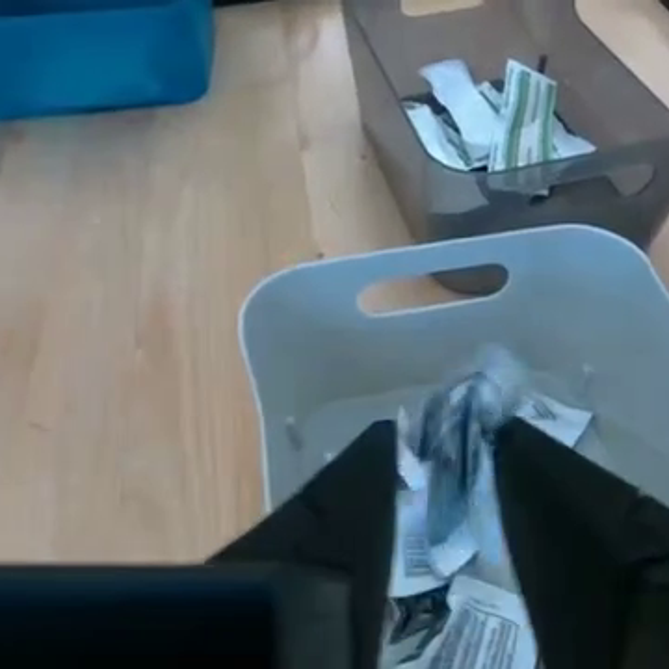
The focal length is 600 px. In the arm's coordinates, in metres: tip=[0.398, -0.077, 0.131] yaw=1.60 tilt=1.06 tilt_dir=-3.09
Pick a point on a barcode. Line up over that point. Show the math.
Barcode: pixel (480, 632)
Where the gripper would land: (432, 616)
Gap right in the picture ≈ 0.014 m
Gap up in the picture ≈ -0.005 m
Picture right, in the arm's axes = (cos(yaw), sin(yaw)) = (cos(1.60), sin(1.60)) = (-0.029, 1.000)
Picture up, in the arm's axes = (-sin(yaw), cos(yaw)) = (-1.000, -0.029)
Move = gap right · picture right + gap up · picture up = 0.014 · (-0.029, 1.000) + (-0.005) · (-1.000, -0.029) = (0.005, 0.014) m
New position = tip + move = (0.398, -0.077) + (0.005, 0.014) = (0.403, -0.063) m
Length of the move = √(0.005² + 0.014²) = 0.015 m
Lined up before moving (within 0.02 m)? 0.015 < 0.02, so yes
